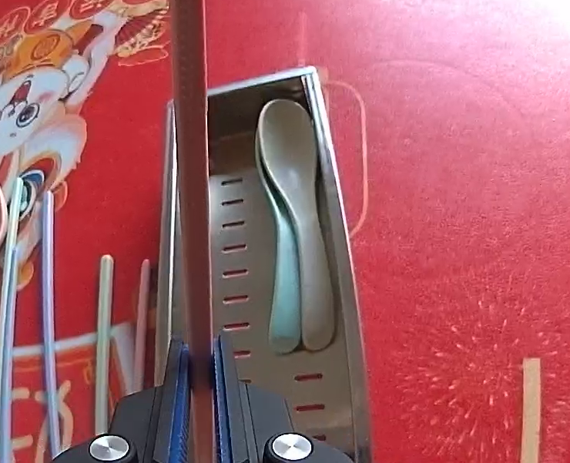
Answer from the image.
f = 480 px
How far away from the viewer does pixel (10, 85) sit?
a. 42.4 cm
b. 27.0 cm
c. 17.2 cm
a
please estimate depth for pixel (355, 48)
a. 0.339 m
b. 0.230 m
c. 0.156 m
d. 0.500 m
a
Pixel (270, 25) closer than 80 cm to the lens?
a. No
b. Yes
b
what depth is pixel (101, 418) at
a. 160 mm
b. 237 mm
b
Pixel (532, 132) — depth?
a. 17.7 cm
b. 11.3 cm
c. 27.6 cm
c
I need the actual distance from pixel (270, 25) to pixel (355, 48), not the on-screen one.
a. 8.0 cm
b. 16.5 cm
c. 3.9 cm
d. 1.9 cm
a
